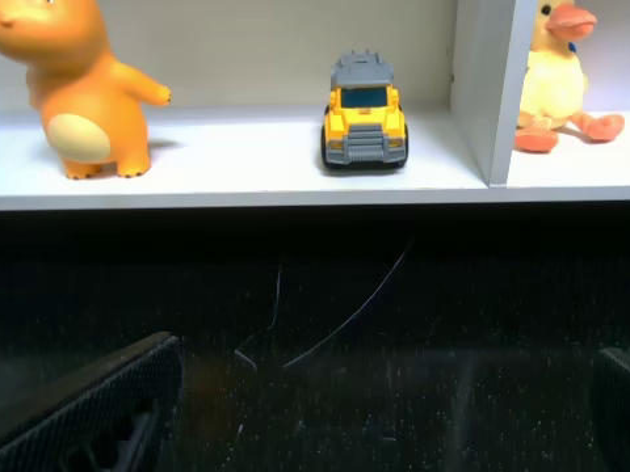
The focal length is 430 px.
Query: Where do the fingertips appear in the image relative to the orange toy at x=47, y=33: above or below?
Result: In the image, the fingertips are below the orange toy at x=47, y=33.
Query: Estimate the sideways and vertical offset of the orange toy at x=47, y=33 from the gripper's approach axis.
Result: In gripper coordinates, pointing the fingers straight at the orange toy at x=47, y=33 calls for a shift of 0.198 metres to the left and 0.071 metres up.
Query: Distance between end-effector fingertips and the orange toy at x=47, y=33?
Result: Looks like 0.285 metres.
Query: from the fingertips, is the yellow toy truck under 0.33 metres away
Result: Yes.
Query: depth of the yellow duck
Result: Roughly 0.337 metres from the viewpoint.
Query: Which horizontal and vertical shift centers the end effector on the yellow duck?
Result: Just 0.133 metres to the right and 0.036 metres up.
